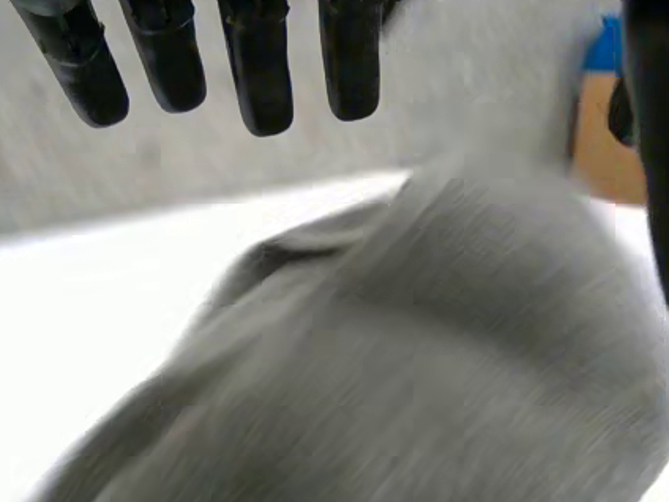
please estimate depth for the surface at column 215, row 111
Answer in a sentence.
The surface at column 215, row 111 appears at a camera distance of 811 millimeters.
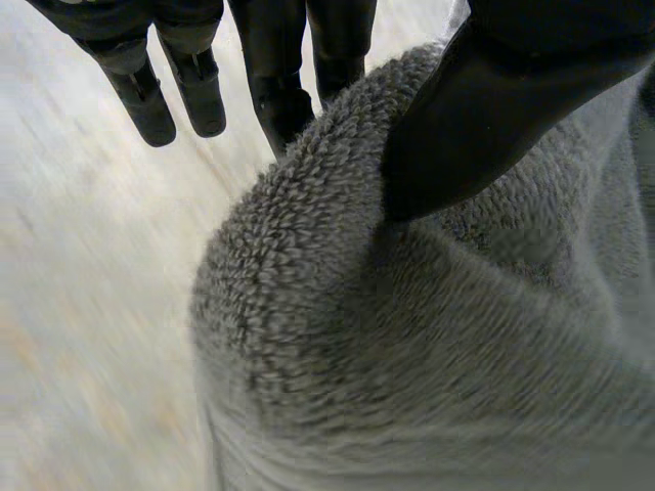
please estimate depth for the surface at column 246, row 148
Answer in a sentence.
The surface at column 246, row 148 appears at a camera distance of 692 millimeters.
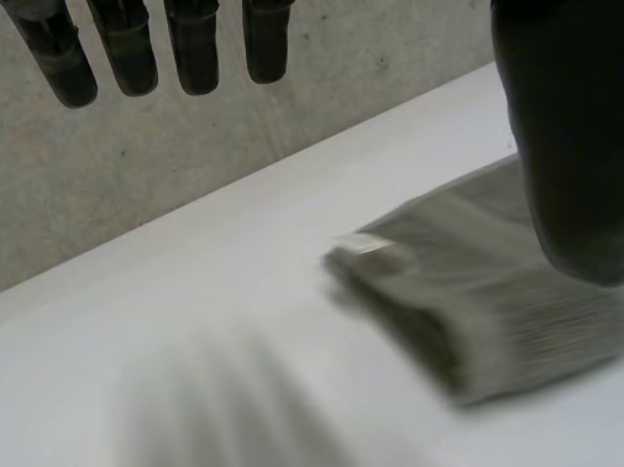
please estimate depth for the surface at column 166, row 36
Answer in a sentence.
The surface at column 166, row 36 appears at a camera distance of 617 millimeters.
